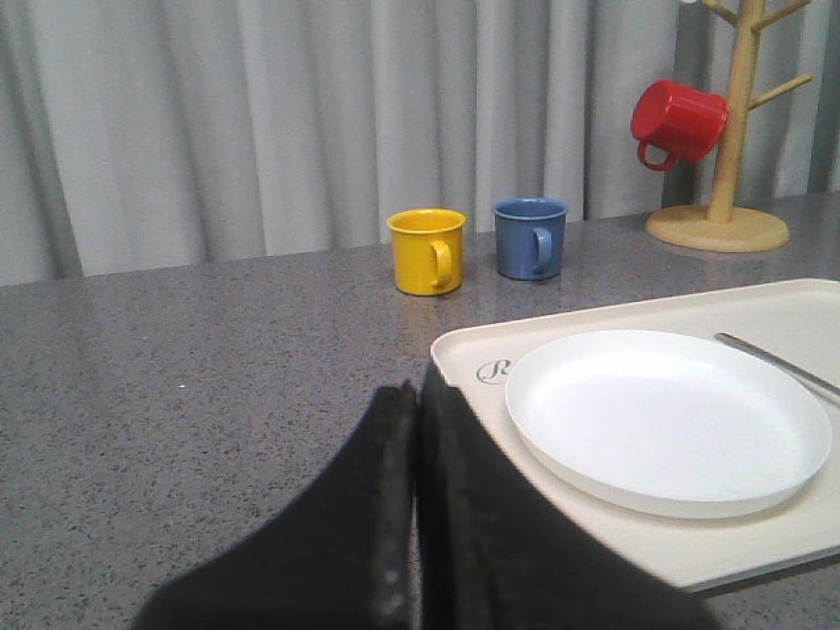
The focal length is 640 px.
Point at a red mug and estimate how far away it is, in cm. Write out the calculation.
Location: (680, 118)
Endpoints: (632, 116), (716, 141)
Size in the image = √((716 - 632)² + (141 - 116)²) = 88 px
Physical size ≈ 9.6 cm
Distance from the camera = focal length × physical size / size in the image = 640 × 9.6 / 88 = 69.8 cm
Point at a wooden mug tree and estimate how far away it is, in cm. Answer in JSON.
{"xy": [718, 226], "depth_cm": 75.8}
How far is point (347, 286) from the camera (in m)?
0.669
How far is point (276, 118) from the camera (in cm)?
71.9
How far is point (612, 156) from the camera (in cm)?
84.5
